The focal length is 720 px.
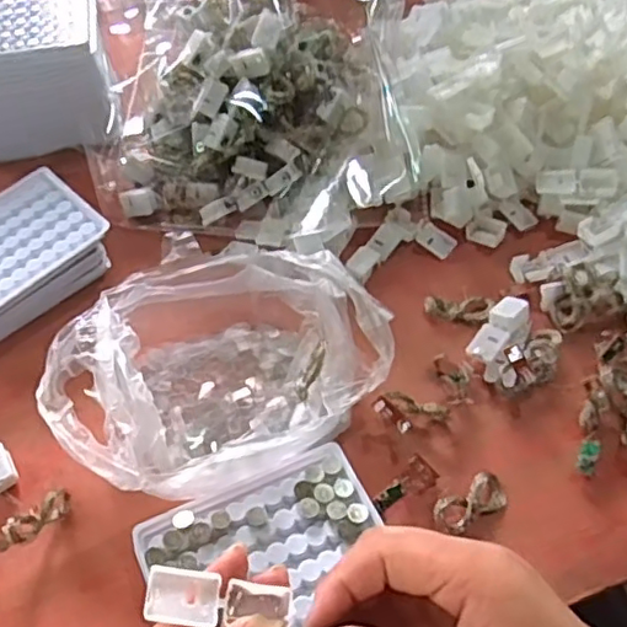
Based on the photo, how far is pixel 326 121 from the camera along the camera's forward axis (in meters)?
0.571

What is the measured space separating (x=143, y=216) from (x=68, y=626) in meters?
0.313

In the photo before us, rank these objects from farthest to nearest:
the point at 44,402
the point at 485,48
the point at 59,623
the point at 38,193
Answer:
the point at 485,48, the point at 38,193, the point at 44,402, the point at 59,623

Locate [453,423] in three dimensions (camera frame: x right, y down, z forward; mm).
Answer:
(88, 70, 466)

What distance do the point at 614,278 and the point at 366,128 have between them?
0.212 m

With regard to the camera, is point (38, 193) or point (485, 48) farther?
point (485, 48)

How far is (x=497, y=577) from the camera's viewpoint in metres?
0.257

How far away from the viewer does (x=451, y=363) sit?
19.13 inches

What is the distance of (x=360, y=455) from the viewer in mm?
448

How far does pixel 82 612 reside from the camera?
15.31 inches

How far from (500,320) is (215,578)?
29.6cm

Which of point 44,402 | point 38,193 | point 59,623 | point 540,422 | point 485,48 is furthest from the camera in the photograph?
point 485,48

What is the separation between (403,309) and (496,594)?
0.285 meters

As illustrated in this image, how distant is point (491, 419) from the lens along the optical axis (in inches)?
18.35

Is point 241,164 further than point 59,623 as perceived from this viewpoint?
Yes

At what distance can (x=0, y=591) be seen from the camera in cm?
39.3

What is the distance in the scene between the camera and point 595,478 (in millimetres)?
443

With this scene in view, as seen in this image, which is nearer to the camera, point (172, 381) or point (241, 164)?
point (172, 381)

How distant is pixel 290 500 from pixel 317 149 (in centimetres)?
27.9

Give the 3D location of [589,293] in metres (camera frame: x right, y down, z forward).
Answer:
(0.188, -0.013, 0.514)

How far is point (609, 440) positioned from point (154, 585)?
0.312 metres

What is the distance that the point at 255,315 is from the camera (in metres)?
0.517

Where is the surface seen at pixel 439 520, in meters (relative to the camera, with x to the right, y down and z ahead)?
(0.071, 0.119, 0.417)
